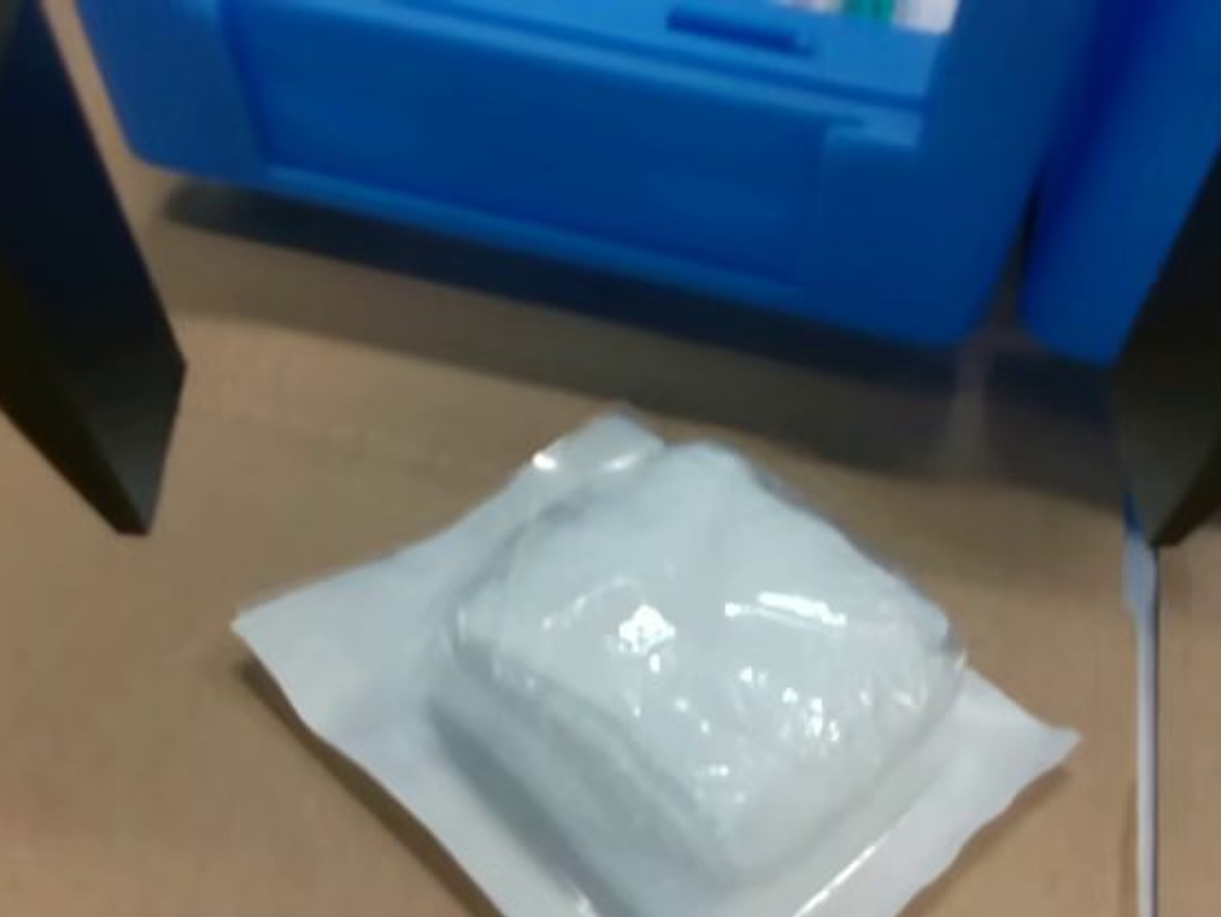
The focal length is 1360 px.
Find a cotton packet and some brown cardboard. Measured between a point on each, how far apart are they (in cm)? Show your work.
Cotton packet: at (697, 739), depth ≈ 15.0 cm
Brown cardboard: at (135, 871), depth ≈ 16.4 cm
Gap across the image ≈ 6.8 cm
Depth gap = 16.4 - 15.0 = 1.4 cm
Straight-line distance = √(gap across the image² + depth gap²) = √(6.8² + 1.4²) = 6.9 cm
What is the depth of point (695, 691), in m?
0.153
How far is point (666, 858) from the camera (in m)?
0.148
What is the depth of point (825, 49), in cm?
19.3
